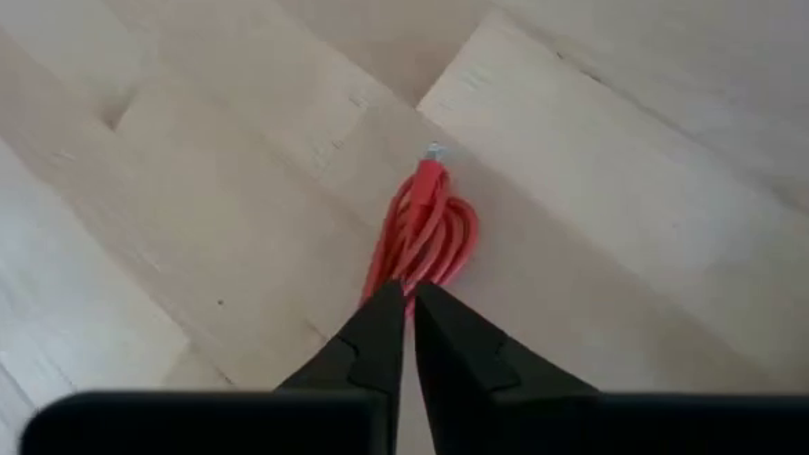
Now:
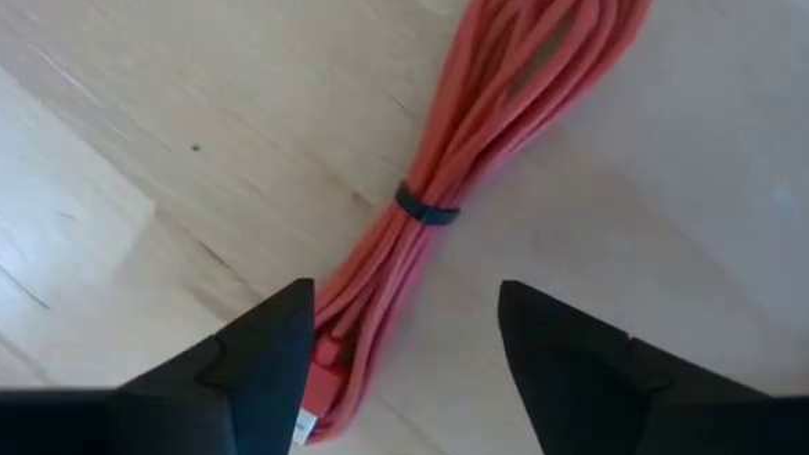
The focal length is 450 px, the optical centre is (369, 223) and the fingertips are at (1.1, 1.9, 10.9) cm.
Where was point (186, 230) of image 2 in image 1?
[209, 359]
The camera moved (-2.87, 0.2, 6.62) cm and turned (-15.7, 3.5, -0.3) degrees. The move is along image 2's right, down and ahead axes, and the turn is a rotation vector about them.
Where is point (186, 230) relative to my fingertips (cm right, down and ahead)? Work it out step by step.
In image 1: (209, 359)
Lens distortion: small
With the camera's turn undone = (209, 359) rotated by (15.7, -3.5, 0.3) degrees = (185, 232)
Shift in y = 232 - 230 = 2 px, too small to triangulate
Estimated depth ≈ 14.1 cm
Right of the camera = (x - centre x) * depth / focal length = (186 - 369) * 14.1 / 450 = -5.7 cm
Down from the camera = (y - centre y) * depth / focal length = (230 - 223) * 14.1 / 450 = 0.2 cm
Offset = (right, down, depth) - fingertips = (-5.7, 0.2, 14.1) - (1.1, 1.9, 10.9) = (-6.8, -1.7, 3.2) cm
Between the fingers? no
